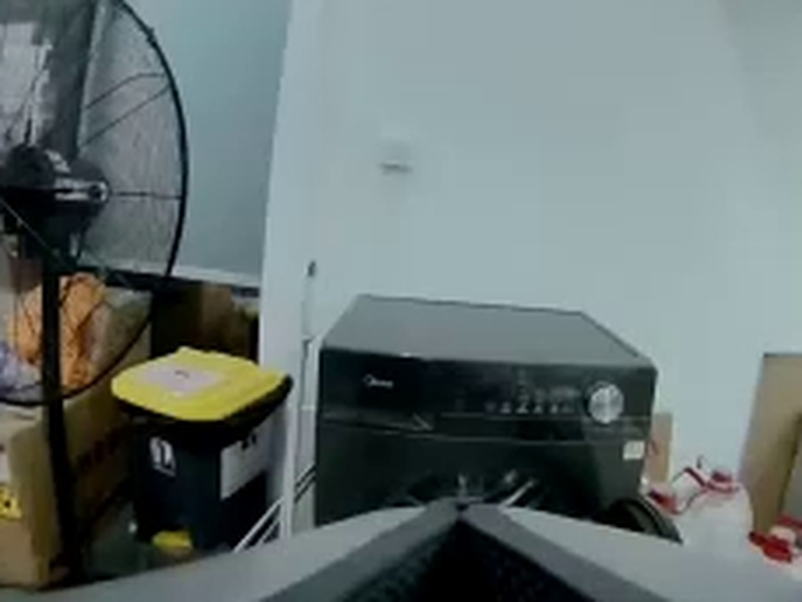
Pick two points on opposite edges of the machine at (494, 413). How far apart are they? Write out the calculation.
True size ≈ 56.9 cm
Edges: (318, 410), (650, 417)
Size in the image = √((650 − 318)² + (417 − 410)²) = 332 px
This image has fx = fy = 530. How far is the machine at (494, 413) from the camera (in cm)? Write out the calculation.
Depth = focal length × true size ÷ size in the image = 530 × 56.9 ÷ 332 = 90.8 cm
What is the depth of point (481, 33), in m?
1.504
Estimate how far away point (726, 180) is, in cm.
160.9
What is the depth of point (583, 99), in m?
1.546
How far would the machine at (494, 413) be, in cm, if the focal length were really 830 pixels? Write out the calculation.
Depth = focal length × true size ÷ size in the image = 830 × 56.9 ÷ 332 = 142.2 cm
